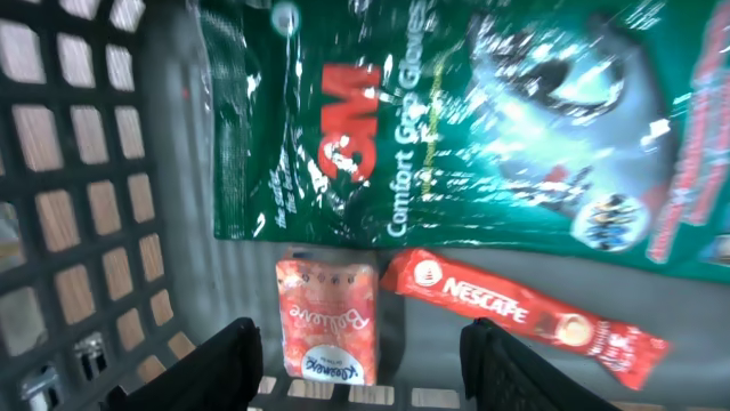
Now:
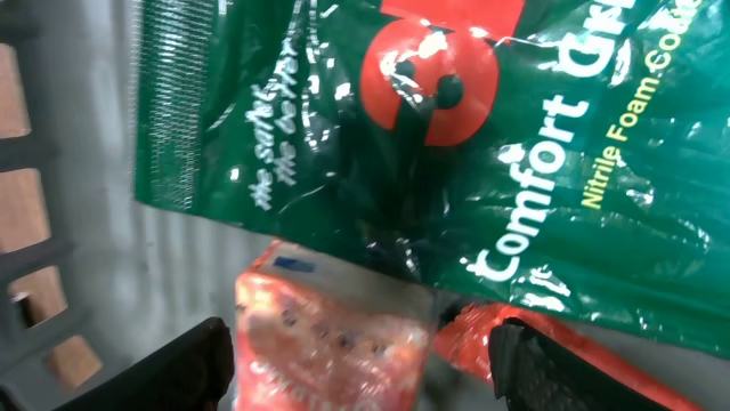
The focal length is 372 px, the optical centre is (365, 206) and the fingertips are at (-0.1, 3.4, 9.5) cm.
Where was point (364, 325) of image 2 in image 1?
[342, 270]
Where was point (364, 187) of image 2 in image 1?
[329, 207]
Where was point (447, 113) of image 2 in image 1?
[358, 167]
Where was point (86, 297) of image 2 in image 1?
[182, 309]
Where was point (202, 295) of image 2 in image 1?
[251, 293]
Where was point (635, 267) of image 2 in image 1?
[455, 216]
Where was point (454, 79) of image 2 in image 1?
[357, 152]
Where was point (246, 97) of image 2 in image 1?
[267, 176]
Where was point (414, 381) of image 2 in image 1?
[372, 294]
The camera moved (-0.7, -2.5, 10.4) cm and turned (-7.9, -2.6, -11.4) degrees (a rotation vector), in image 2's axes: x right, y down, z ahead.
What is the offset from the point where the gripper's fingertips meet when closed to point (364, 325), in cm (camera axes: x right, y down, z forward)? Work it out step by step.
Match in image 1: (342, 270)
Lens distortion: small
Corrected for the turn = (342, 270) rotated by (7.9, 2.6, 11.4) degrees = (352, 214)
Shift in y = 214 - 325 = -111 px
Pixels from centre = 214 - 206 = 8 px
Depth = (focal length * move down - pixels from centre * move ahead) / shift = (372 * (-2.5) - 8 * 10.4) / (-111) = (-930 - 83.2) / (-111) = -1013.2 / (-111) = 9.1 cm
Right of the camera = (x - centre x) * depth / focal length = (364 - 365) * 9.1 / 372 = 0.0 cm
Down from the camera = (y - centre y) * depth / focal length = (325 - 206) * 9.1 / 372 = 2.9 cm
From the fingertips = (right, down, depth) - fingertips = (0.0, 2.9, 9.1) - (-0.1, 3.4, 9.5) = (0.1, -0.5, -0.4) cm
Is that point where the fingertips would close? yes
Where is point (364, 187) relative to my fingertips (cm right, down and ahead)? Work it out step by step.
Match in image 1: (329, 207)
Lens distortion: small
Corrected for the turn = (329, 207) rotated by (7.9, 2.6, 11.4) degrees = (351, 150)
Shift in y = 150 - 187 = -37 px
Pixels from centre = 150 - 206 = -56 px
Depth = (focal length * move down - pixels from centre * move ahead) / shift = (372 * (-2.5) - (-56) * 10.4) / (-37) = (-930 - (-582.4)) / (-37) = -347.6 / (-37) = 9.4 cm
Right of the camera = (x - centre x) * depth / focal length = (364 - 365) * 9.4 / 372 = 0.0 cm
Down from the camera = (y - centre y) * depth / focal length = (187 - 206) * 9.4 / 372 = -0.5 cm
From the fingertips = (right, down, depth) - fingertips = (0.0, -0.5, 9.4) - (-0.1, 3.4, 9.5) = (0.1, -3.9, -0.1) cm
Is that point where the fingertips would close? no
